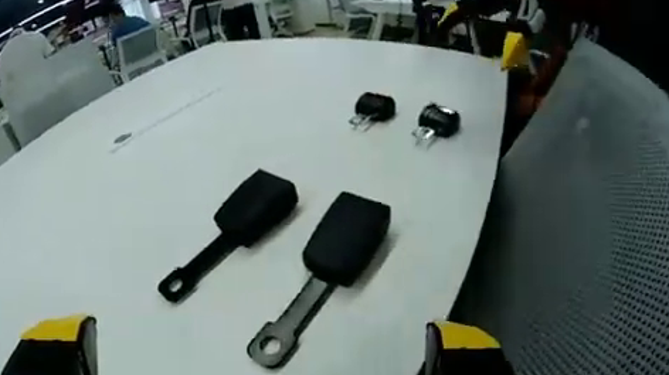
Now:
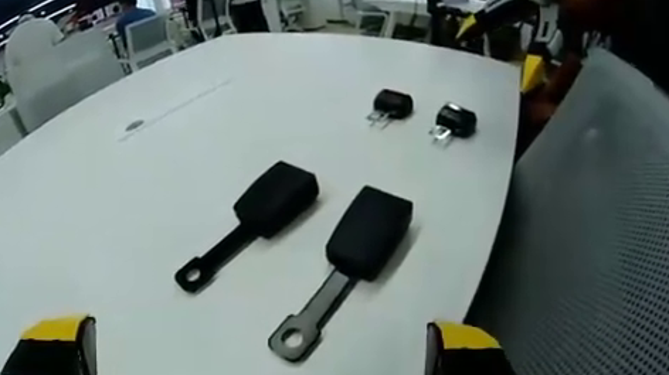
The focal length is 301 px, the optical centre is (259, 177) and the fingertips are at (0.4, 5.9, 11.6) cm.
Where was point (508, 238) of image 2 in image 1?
[493, 234]
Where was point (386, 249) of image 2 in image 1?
[364, 255]
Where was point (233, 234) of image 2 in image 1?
[214, 243]
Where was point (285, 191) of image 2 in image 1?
[263, 200]
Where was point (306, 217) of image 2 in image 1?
[285, 225]
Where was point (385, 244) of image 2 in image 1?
[362, 249]
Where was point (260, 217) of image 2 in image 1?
[239, 226]
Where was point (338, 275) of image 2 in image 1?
[315, 281]
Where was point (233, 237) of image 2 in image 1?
[214, 246]
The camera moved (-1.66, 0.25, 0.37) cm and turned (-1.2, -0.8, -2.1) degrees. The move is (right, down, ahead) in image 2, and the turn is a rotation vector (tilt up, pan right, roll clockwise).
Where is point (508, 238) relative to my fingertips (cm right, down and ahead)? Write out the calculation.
Match in image 1: (493, 234)
Lens distortion: too large to triangulate
Depth by eye ≈ 21.1 cm
Right of the camera ≈ 23.9 cm
Down from the camera ≈ 5.8 cm
From the fingertips = (right, down, depth) - fingertips = (23.9, 5.8, 21.1) - (0.4, 5.9, 11.6) = (23.5, -0.1, 9.5) cm
Would the fingertips close on that exact spot? no
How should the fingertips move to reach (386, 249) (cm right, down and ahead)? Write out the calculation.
Match in image 1: (364, 255)
Lens distortion: too large to triangulate
Depth by eye ≈ 20.5 cm
Right of the camera ≈ 9.4 cm
Down from the camera ≈ 5.4 cm
From the fingertips = (right, down, depth) - fingertips = (9.4, 5.4, 20.5) - (0.4, 5.9, 11.6) = (9.0, -0.5, 8.9) cm
Would the fingertips close on that exact spot? no
